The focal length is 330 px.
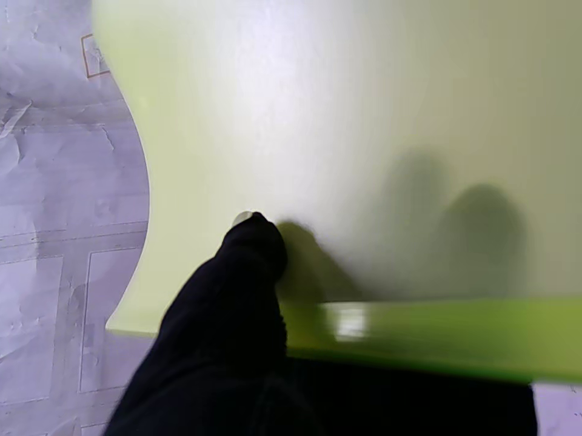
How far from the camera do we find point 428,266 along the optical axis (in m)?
0.100

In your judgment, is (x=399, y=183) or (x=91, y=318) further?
(x=91, y=318)

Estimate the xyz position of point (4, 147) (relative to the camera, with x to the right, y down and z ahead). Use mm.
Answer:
(-552, -136, 665)

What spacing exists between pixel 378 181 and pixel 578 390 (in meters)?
0.280

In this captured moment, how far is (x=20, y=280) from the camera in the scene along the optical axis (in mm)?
553

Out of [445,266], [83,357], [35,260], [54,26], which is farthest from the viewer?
[54,26]

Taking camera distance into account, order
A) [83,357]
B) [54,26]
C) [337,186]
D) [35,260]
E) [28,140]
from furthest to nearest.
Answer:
[54,26] > [28,140] > [35,260] > [83,357] > [337,186]

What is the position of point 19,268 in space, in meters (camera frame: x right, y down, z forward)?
(-0.448, 0.084, 0.561)

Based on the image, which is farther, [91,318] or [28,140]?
[28,140]

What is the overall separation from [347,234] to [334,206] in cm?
1.2

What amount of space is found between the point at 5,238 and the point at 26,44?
0.475 metres

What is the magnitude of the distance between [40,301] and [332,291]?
60.1 cm

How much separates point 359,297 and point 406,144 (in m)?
0.053

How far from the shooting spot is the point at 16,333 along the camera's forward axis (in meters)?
0.517

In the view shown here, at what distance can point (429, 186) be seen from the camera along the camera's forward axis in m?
0.103

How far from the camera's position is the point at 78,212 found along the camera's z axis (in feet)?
1.997

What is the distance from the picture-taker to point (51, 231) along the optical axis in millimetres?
592

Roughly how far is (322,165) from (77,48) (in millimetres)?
854

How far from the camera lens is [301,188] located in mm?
129

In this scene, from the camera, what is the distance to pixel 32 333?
0.518 m

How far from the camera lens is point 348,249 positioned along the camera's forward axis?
0.378 ft

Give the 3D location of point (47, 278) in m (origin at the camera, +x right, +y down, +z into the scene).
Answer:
(-0.398, 0.099, 0.555)
